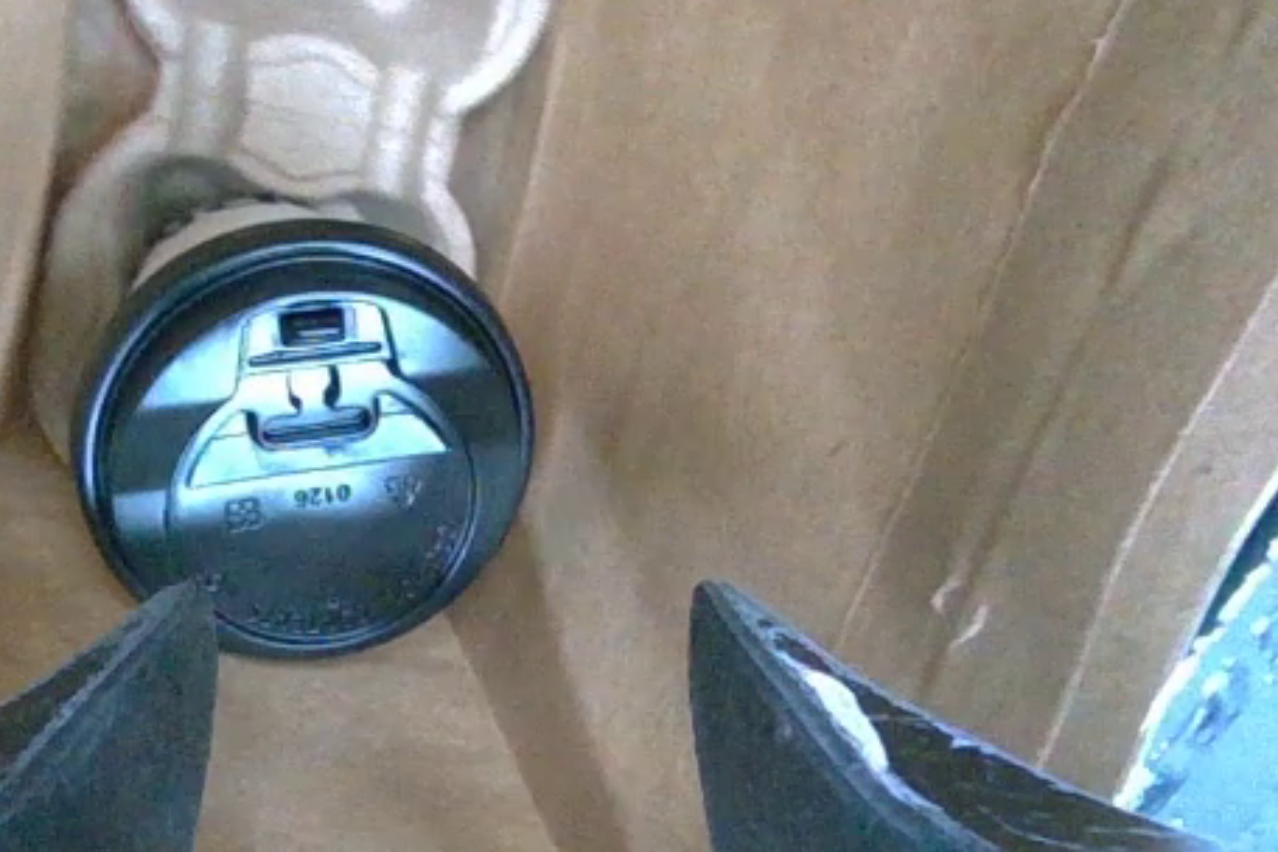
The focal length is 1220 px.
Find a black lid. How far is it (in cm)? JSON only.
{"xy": [306, 399], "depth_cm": 21.5}
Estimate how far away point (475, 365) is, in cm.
21.9
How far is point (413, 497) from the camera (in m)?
0.226
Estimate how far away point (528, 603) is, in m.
0.244
